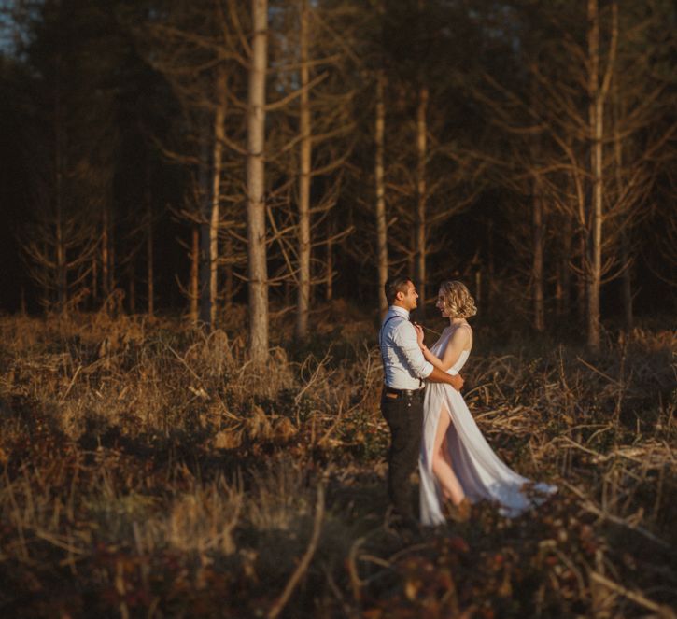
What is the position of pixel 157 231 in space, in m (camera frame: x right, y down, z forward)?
(-6.58, -2.85, 28.78)

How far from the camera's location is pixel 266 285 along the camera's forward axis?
34.0 feet

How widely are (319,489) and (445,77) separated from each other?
49.8 ft

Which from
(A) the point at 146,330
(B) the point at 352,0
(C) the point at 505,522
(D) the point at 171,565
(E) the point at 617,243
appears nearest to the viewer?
(D) the point at 171,565

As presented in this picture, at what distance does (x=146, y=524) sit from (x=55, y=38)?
1824 centimetres

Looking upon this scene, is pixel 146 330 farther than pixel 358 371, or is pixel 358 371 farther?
pixel 146 330

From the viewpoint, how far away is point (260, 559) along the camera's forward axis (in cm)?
458

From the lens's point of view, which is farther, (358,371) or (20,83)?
(20,83)

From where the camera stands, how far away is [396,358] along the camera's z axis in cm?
548

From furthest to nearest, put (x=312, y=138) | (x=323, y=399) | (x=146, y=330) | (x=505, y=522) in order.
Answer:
(x=146, y=330)
(x=312, y=138)
(x=323, y=399)
(x=505, y=522)

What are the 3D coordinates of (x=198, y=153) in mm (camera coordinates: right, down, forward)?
(-3240, -3608, 18344)

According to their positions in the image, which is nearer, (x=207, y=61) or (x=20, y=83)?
(x=207, y=61)

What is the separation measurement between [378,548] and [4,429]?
12.9 ft

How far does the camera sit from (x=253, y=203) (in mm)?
10031

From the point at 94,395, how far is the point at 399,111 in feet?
40.4

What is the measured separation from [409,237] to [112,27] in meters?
9.60

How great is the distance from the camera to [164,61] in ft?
48.3

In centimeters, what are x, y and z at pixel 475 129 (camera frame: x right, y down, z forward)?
(360, -472, 2078)

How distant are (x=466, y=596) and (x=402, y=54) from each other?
1588 centimetres

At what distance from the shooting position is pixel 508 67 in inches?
742

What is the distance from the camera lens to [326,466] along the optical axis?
21.3ft

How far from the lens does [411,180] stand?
57.5 feet

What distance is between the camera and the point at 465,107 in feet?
70.9
